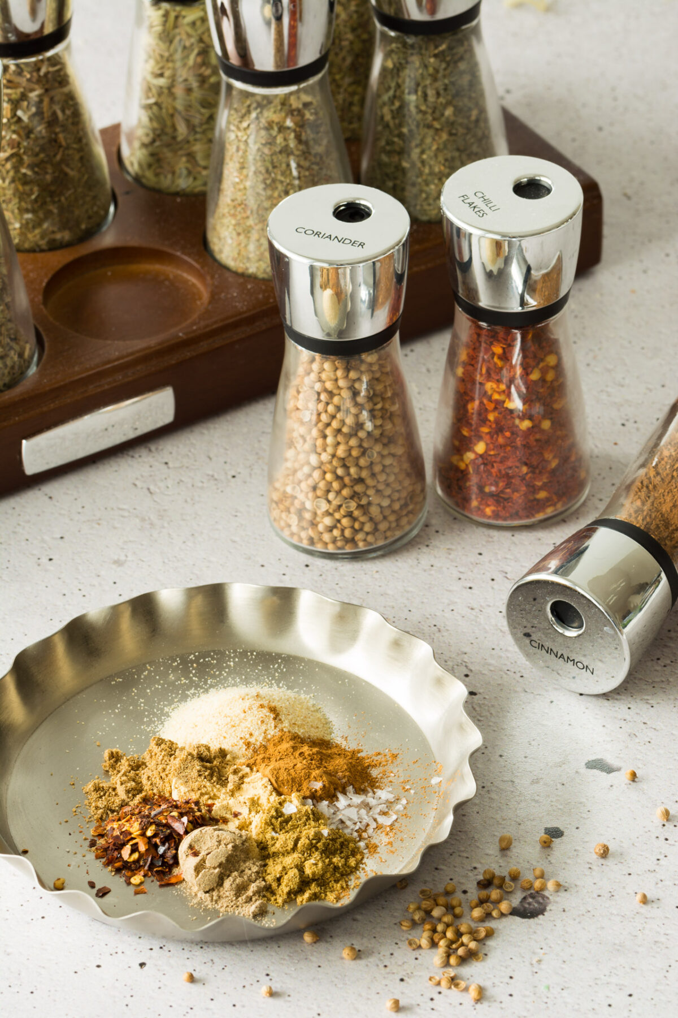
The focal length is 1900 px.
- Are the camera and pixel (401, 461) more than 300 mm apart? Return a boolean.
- True
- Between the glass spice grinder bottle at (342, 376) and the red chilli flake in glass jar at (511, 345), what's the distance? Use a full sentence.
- From the glass spice grinder bottle at (342, 376) to the red chilli flake in glass jar at (511, 345) it is 50 mm.
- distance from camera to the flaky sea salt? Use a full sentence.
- From where the picture was taken, the flaky sea salt is about 497 mm away.
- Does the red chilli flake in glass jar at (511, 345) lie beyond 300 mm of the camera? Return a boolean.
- True
